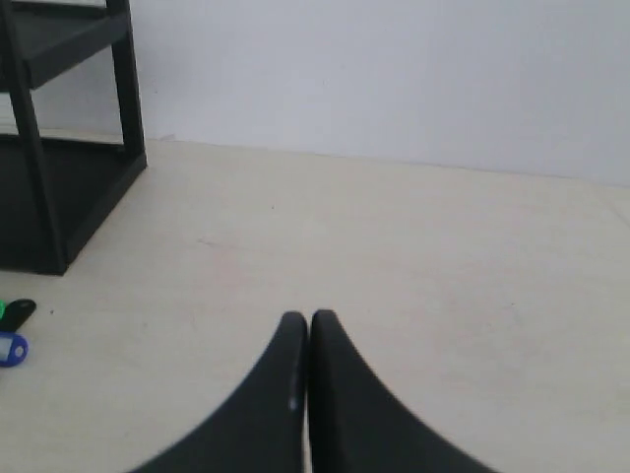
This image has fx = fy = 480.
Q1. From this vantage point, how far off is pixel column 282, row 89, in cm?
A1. around 65.4 centimeters

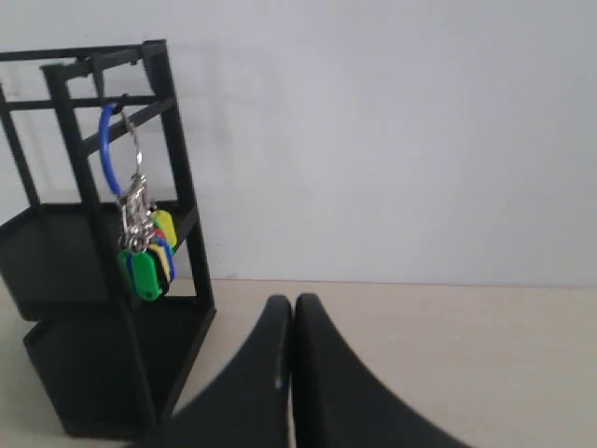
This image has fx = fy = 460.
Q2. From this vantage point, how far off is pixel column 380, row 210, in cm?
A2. around 67.8 centimeters

